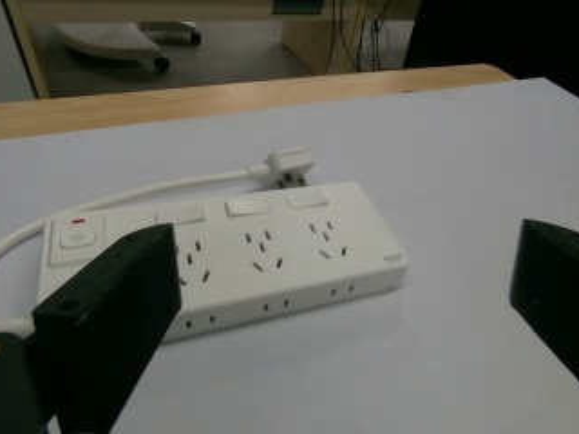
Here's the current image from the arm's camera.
Depth estimate for the spot at pixel <525, 163>, please. (in inches) Digits only. 16
I'm wondering how far the spot at pixel <525, 185> is from the plug at <292, 165>. (in inches) Digits only. 10
Range to the plug at <292, 165> in inches? Digits only. 12
How much greater is the camera distance to the spot at pixel <469, 167> than to the spot at pixel <123, 378> in inches? Digits only. 13
